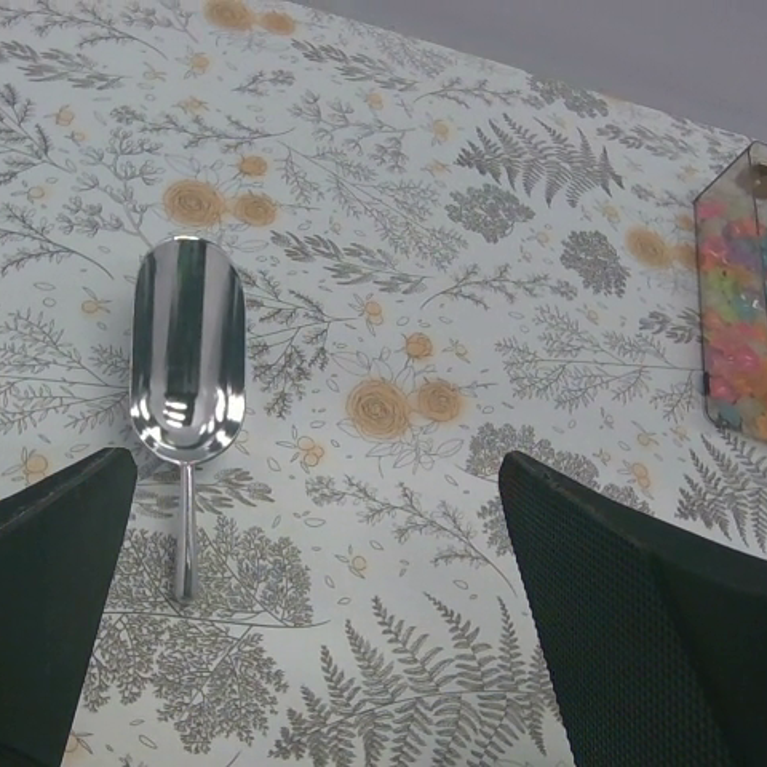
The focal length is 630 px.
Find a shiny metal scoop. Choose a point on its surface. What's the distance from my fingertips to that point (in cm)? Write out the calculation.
Where the fingertips would meet: at (312, 465), depth: about 14.9 cm
Shiny metal scoop: at (189, 360), depth: about 30.5 cm
Forward = object depth - fingertip depth = 30.5 - 14.9 = 15.6 cm
Right of the fingertips: about -6.1 cm
Down from the fingertips: about -3.2 cm
Straight-line distance = sqrt(forward^2 + right^2 + down^2) = sqrt(15.6^2 + (-6.1)^2 + (-3.2)^2) = 17.1 cm
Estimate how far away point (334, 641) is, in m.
0.314
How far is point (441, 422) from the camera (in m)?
0.384
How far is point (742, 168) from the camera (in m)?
0.505
